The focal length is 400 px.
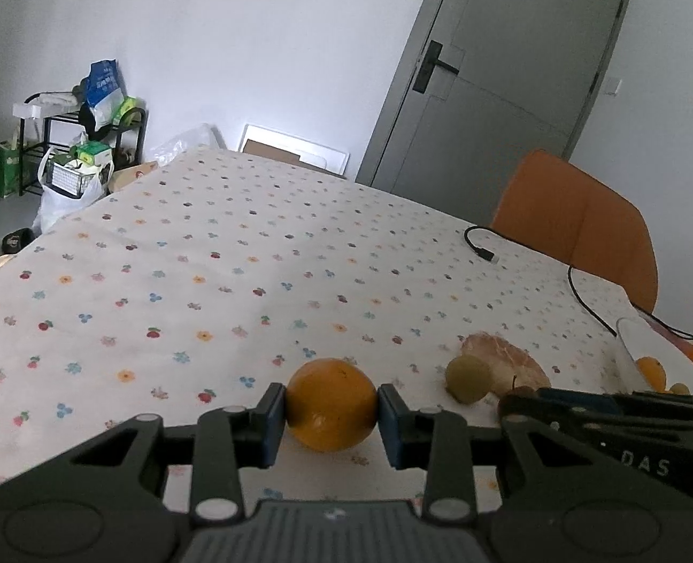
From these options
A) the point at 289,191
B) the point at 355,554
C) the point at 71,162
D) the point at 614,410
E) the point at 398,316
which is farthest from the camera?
the point at 71,162

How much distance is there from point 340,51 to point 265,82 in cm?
32.4

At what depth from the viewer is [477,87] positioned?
1432 millimetres

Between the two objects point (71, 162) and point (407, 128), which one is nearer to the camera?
point (71, 162)

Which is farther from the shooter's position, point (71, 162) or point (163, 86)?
point (163, 86)

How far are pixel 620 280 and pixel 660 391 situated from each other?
57.9 cm

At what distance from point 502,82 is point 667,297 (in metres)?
1.047

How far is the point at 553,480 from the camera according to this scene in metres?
0.062

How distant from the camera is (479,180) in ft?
5.315

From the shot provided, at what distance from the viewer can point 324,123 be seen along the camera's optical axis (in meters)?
1.537

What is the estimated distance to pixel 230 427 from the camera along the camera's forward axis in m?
0.095

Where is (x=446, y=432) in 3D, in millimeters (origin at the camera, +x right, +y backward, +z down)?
(24, -89, 36)

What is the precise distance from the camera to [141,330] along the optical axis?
17.2cm

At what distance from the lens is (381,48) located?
54.47 inches

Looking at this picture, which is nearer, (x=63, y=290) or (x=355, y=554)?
(x=355, y=554)

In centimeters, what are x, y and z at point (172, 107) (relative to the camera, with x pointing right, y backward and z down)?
(-73.6, -147.4, -75.1)

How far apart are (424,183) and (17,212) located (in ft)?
5.982

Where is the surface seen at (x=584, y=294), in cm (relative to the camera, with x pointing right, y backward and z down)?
(31.2, -45.6, 1.3)

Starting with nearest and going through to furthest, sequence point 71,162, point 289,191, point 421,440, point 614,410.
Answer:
point 421,440 → point 614,410 → point 289,191 → point 71,162

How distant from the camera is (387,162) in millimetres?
1595

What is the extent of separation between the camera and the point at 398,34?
1.351m

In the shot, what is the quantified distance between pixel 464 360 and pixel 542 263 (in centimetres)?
35.7

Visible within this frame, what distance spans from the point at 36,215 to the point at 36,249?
167.3 centimetres
